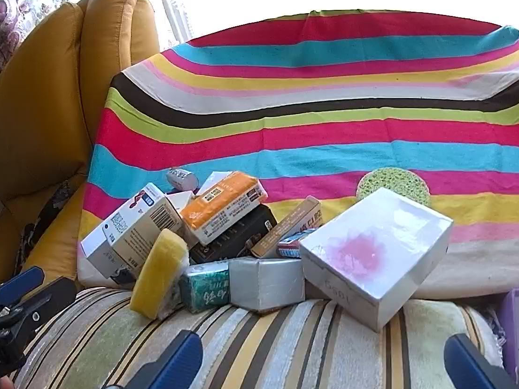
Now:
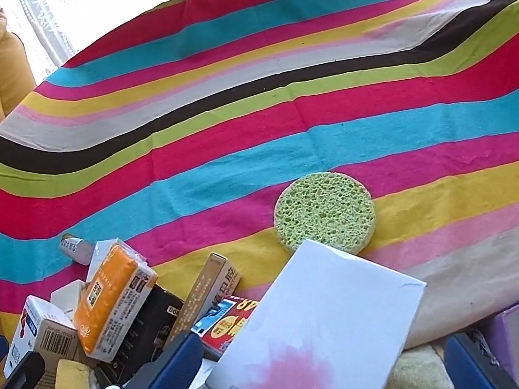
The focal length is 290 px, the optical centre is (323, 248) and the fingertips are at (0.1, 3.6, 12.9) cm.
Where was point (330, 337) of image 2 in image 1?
[387, 235]
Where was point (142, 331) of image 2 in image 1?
[240, 230]
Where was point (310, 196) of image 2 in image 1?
[386, 180]
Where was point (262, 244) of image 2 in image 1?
[343, 205]
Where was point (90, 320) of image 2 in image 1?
[205, 208]
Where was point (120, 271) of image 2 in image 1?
[242, 182]
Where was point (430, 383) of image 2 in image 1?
[449, 315]
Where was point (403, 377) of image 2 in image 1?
[429, 306]
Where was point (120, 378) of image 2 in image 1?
[207, 260]
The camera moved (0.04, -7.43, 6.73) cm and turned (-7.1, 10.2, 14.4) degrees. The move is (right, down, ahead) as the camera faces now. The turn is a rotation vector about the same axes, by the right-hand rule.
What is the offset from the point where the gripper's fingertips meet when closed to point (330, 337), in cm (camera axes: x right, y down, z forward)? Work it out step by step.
Same point in image 1: (387, 235)
Lens distortion: small
Without the rotation = (387, 235) rotated by (7.1, -10.2, -14.4) degrees = (326, 190)
Disparity in y = 190 − 337 = -147 px
Pixels from centre = 190 − 248 = -58 px
Depth = (focal length × move down − pixels from centre × move ahead) / disparity = (290 × (-7.43) − (-58) × 6.73) / (-147) = (-2154.7 − (-390.34)) / (-147) = -1764.36 / (-147) = 12.0 cm
Right of the camera = (x − centre x) × depth / focal length = (330 − 323) × 12.0 / 290 = 0.3 cm
Down from the camera = (y − centre y) × depth / focal length = (337 − 248) × 12.0 / 290 = 3.7 cm
Offset = (right, down, depth) − fingertips = (0.3, 3.7, 12.0) − (0.1, 3.6, 12.9) = (0.2, 0.1, -0.9) cm
Would closing now pinch that exact spot? yes
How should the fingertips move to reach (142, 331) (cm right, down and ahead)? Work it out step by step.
Same point in image 1: (240, 230)
Lens distortion: too large to triangulate
Depth ≈ 15.6 cm
Right of the camera ≈ -11.8 cm
Down from the camera ≈ 5.4 cm
Offset = (right, down, depth) − fingertips = (-11.8, 5.4, 15.6) − (0.1, 3.6, 12.9) = (-11.9, 1.8, 2.7) cm
Would closing now pinch that exact spot? no
